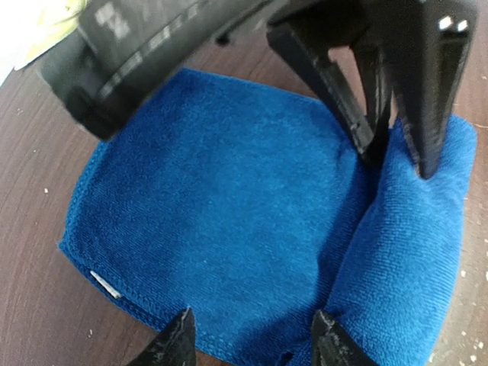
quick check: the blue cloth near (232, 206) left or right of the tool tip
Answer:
Left.
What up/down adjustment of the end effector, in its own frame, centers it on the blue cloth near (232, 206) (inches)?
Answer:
Up: 1.2 in.
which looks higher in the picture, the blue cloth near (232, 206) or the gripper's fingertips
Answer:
The blue cloth near (232, 206).
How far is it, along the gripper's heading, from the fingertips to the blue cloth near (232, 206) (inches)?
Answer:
About 1.8 in.
